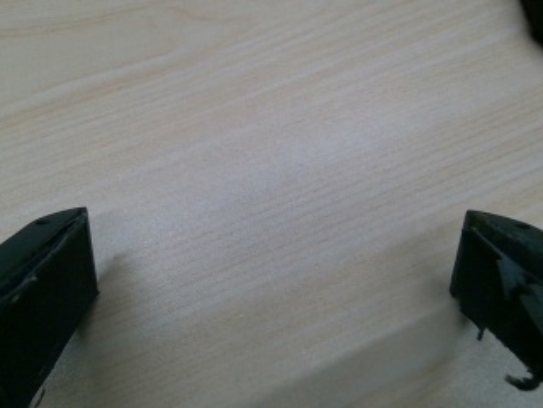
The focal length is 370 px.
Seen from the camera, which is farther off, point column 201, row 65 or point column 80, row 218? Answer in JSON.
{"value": "point column 201, row 65"}
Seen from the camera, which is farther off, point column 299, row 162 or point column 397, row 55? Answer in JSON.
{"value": "point column 397, row 55"}
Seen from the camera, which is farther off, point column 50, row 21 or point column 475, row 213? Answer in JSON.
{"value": "point column 50, row 21"}
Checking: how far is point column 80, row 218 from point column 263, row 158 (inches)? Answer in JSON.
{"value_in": 2.3}
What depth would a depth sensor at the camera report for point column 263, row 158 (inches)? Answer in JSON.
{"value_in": 4.6}
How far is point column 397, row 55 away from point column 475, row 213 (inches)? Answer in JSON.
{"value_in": 3.2}
